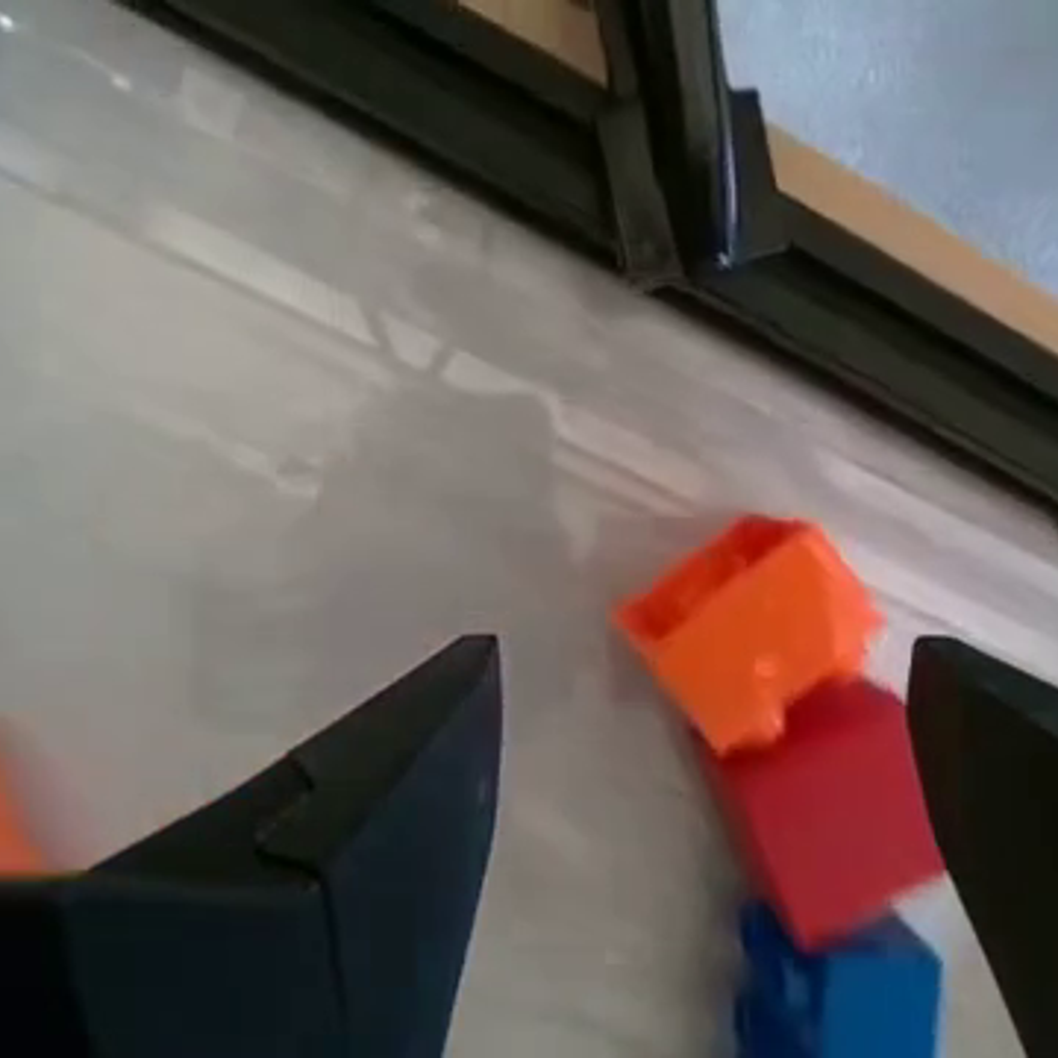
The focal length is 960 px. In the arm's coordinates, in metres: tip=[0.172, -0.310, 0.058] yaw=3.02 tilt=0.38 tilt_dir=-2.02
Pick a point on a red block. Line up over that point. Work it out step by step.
Red block: at (824, 803)
Spot straight below the gripper: (652, 656)
Error right in the picture ≈ 0.027 m
Error up in the picture ≈ -0.023 m
Picture right, in the arm's axes = (cos(yaw), sin(yaw)) = (cos(3.02), sin(3.02)) = (-0.993, 0.121)
Picture up, in the arm's axes = (-sin(yaw), cos(yaw)) = (-0.121, -0.993)
Move = error right × picture right + error up × picture up = 0.027 × (-0.993, 0.121) + (-0.023) × (-0.121, -0.993) = (-0.024, 0.026) m
Target = tip + move = (0.172, -0.310) + (-0.024, 0.026) = (0.148, -0.284) m
Distance to move = √((-0.024)² + 0.026²) = 0.035 m
Lined up before moving (within 0.02 m)? 0.035 ≥ 0.02, so no
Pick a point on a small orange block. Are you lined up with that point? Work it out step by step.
Small orange block: at (753, 621)
Spot straight below the gripper: (652, 656)
Error right in the picture ≈ 0.015 m
Error up in the picture ≈ 0.005 m
Picture right, in the arm's axes = (cos(yaw), sin(yaw)) = (cos(3.02), sin(3.02)) = (-0.993, 0.121)
Picture up, in the arm's axes = (-sin(yaw), cos(yaw)) = (-0.121, -0.993)
Move = error right × picture right + error up × picture up = 0.015 × (-0.993, 0.121) + 0.005 × (-0.121, -0.993) = (-0.015, -0.003) m
Target = tip + move = (0.172, -0.310) + (-0.015, -0.003) = (0.157, -0.313) m
Distance to move = √((-0.015)² + (-0.003)²) = 0.015 m
Lined up (within 0.02 m)? 0.015 < 0.02, so yes
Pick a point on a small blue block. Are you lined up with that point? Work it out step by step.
Small blue block: at (836, 1003)
Spot straight below the gripper: (652, 656)
Error right in the picture ≈ 0.029 m
Error up in the picture ≈ -0.054 m
Picture right, in the arm's axes = (cos(yaw), sin(yaw)) = (cos(3.02), sin(3.02)) = (-0.993, 0.121)
Picture up, in the arm's axes = (-sin(yaw), cos(yaw)) = (-0.121, -0.993)
Move = error right × picture right + error up × picture up = 0.029 × (-0.993, 0.121) + (-0.054) × (-0.121, -0.993) = (-0.022, 0.057) m
Target = tip + move = (0.172, -0.310) + (-0.022, 0.057) = (0.150, -0.253) m
Distance to move = √((-0.022)² + 0.057²) = 0.061 m
Lined up (within 0.02 m)? 0.061 ≥ 0.02, so no
